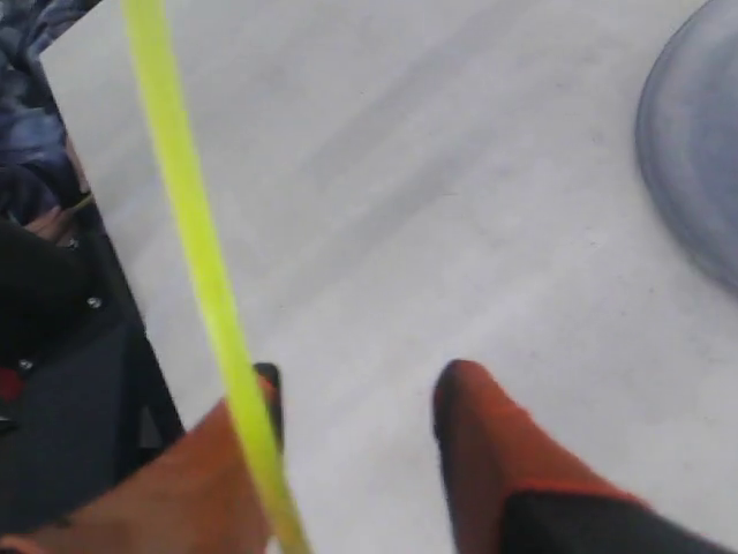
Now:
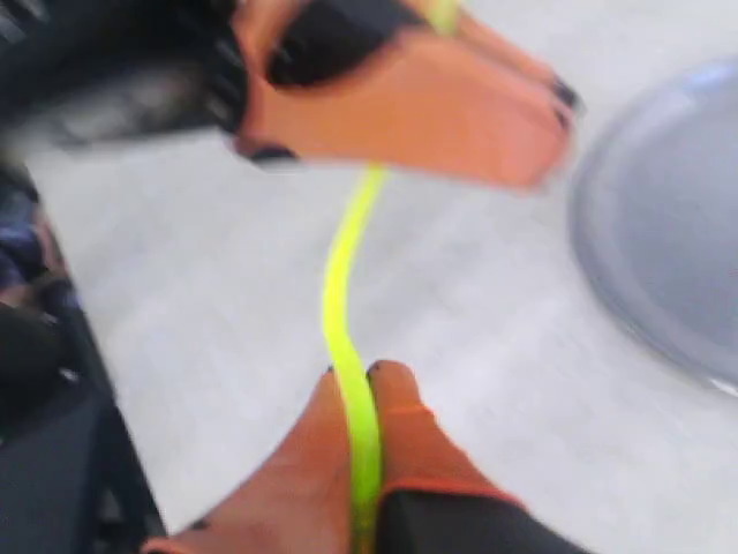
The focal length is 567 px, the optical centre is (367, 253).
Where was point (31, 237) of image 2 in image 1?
[65, 161]
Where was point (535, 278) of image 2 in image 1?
[591, 201]
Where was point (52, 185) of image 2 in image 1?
[77, 104]
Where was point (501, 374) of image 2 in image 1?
[547, 308]
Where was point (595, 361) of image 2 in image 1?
[658, 295]
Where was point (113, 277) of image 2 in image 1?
[139, 200]
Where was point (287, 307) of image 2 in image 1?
[315, 233]
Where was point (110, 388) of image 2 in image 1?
[137, 313]
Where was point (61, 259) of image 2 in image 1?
[88, 181]
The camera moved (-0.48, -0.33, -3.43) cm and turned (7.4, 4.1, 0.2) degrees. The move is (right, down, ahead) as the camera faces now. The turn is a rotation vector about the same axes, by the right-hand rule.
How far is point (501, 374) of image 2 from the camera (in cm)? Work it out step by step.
In image 1: (547, 308)
Lens distortion: small
Corrected for the turn = (547, 308) rotated by (-7.4, -4.1, -0.2) degrees = (507, 381)
Disparity in y = 381 - 374 = 7 px, too small to triangulate
Depth ≈ 34.3 cm
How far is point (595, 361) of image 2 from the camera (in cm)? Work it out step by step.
In image 1: (658, 295)
Lens distortion: small
Corrected for the turn = (658, 295) rotated by (-7.4, -4.1, -0.2) degrees = (613, 366)
Disparity in x = 613 - 595 = 18 px
Pixels from centre = 613 - 367 = 246 px
Depth = (focal length · move right - pixels from centre · move ahead) / disparity = (567 · (-0.48) - 246 · (-3.43)) / 18 = (-272.16 - (-843.78)) / 18 = 571.62 / 18 = 31.8 cm
